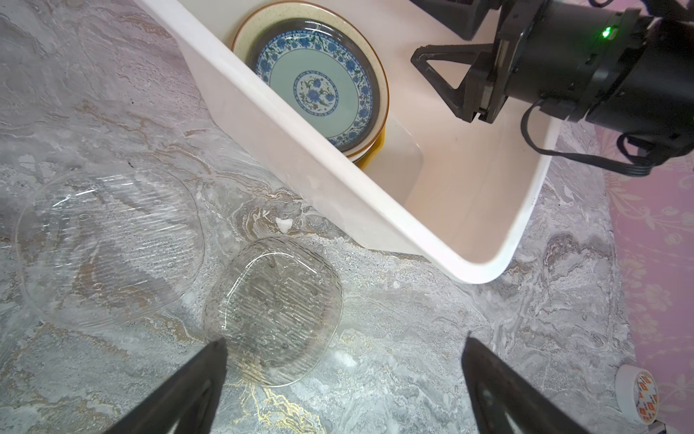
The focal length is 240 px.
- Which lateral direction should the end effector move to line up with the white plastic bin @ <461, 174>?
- Right.
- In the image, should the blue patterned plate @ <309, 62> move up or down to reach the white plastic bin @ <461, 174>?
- Down.
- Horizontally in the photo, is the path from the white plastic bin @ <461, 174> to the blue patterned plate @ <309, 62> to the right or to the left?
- Left.
